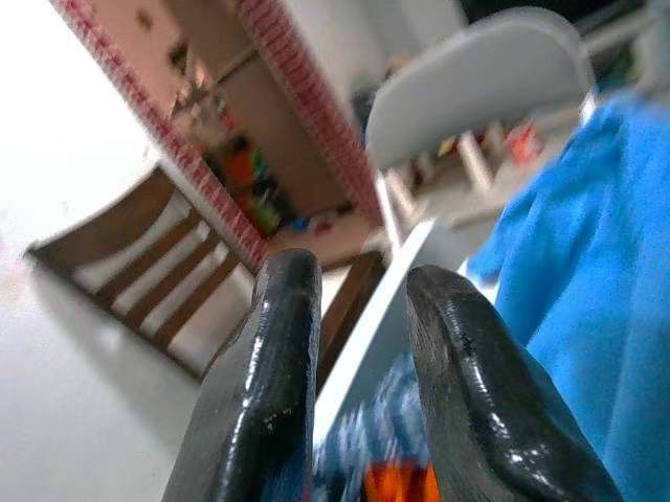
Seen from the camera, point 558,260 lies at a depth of 186 mm.
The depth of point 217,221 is 1186 mm.
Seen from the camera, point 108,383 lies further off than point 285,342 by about 864 mm.
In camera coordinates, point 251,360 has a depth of 63 mm.
